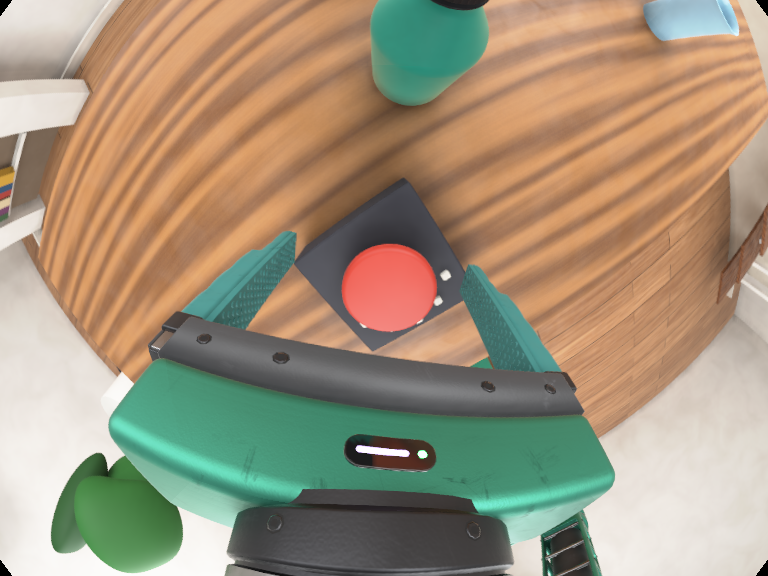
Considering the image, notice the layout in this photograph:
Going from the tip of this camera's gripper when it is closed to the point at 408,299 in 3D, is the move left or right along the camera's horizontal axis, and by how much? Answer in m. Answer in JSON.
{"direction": "right", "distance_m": 0.022}

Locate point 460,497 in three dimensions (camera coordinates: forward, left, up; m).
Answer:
(0.042, -0.014, -0.039)

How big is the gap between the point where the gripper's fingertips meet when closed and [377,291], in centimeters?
2.5

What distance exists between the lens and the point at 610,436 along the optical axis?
2141 millimetres

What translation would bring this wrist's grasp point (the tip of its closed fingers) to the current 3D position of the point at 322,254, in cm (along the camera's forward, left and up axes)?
(2.7, 5.0, 0.9)

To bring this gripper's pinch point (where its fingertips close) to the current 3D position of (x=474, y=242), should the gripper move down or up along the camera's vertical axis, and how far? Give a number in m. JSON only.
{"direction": "up", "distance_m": 0.028}

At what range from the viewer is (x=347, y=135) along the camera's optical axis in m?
0.229

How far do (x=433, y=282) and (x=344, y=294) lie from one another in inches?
2.76

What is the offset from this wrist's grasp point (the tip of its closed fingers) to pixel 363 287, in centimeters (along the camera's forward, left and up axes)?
(1.0, 1.4, -1.9)

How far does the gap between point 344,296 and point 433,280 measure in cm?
7.1

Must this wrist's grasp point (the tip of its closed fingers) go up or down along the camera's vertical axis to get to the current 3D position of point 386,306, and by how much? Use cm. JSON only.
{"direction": "down", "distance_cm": 3.4}

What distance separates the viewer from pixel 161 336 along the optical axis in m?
0.076

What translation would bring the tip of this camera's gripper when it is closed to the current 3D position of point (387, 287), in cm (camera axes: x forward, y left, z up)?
(1.1, -0.5, -1.9)

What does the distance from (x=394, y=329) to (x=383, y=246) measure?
0.072 m

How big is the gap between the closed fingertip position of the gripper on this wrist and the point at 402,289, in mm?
29

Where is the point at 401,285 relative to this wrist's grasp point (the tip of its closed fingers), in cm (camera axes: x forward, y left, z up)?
(1.1, -1.6, -1.7)

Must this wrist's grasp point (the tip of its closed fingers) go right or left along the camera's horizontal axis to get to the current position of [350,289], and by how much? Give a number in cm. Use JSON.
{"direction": "left", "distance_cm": 2.4}

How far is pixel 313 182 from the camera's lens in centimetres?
24.8

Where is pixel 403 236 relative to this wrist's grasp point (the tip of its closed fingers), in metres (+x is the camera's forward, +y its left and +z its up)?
(0.021, -0.018, 0.023)

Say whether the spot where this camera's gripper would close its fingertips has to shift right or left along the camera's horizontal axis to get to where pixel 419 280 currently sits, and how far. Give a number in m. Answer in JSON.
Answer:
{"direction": "right", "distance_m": 0.029}
